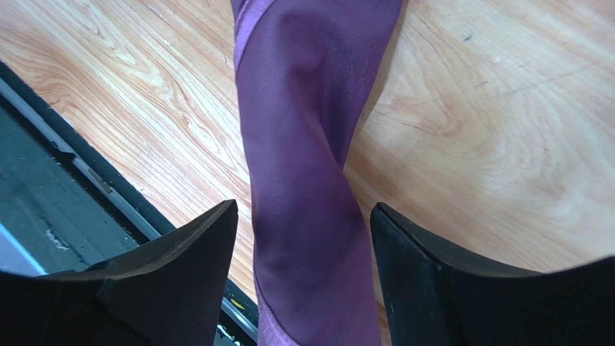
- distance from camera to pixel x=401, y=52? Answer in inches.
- The depth is 5.5 in.
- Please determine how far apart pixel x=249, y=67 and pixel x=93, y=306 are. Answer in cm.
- My estimate is 10.4 cm.
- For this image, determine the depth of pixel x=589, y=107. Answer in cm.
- Its depth is about 12.0 cm.
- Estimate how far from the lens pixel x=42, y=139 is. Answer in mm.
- That's 266 mm.
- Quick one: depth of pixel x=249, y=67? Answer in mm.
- It's 131 mm away.
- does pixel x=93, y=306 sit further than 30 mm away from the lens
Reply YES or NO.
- YES
